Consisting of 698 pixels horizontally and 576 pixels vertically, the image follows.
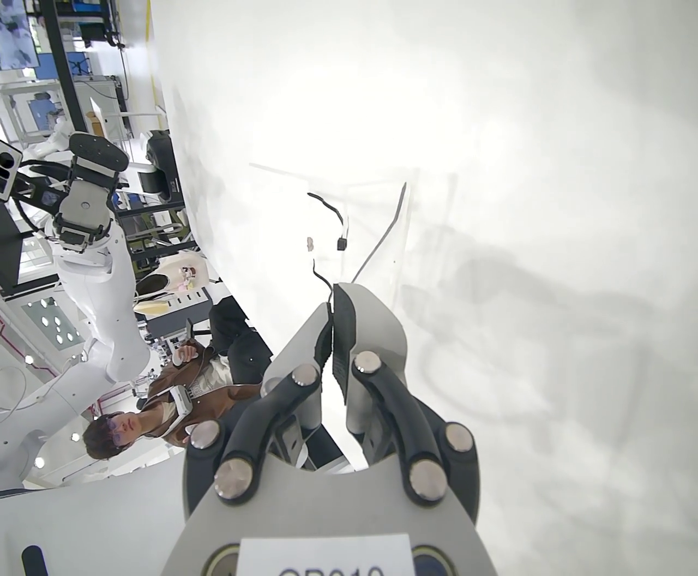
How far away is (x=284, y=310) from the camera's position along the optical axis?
30.9 cm

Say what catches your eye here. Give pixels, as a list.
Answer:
- thin black zip tie (320, 276)

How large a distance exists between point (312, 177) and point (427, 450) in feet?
0.56

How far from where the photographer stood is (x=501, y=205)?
96 mm

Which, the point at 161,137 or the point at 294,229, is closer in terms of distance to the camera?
the point at 294,229

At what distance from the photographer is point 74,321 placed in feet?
12.66

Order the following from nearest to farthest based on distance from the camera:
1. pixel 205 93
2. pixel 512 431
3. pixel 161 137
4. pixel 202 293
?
pixel 512 431 < pixel 205 93 < pixel 161 137 < pixel 202 293

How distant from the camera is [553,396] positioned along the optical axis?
0.10 metres

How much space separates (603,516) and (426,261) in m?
0.14

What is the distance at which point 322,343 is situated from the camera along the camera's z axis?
0.10 meters

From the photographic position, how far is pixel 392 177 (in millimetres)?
130

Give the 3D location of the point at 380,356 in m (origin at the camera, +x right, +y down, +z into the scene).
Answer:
(0.013, 0.024, 0.087)

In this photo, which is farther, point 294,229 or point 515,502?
point 294,229

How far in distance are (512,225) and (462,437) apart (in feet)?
0.25

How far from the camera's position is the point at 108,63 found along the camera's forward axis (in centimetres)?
319.9

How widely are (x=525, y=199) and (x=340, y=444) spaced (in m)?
0.33

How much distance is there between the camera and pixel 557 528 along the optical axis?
0.389ft

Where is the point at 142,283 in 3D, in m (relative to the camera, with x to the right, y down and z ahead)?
(-1.371, -0.015, 1.762)
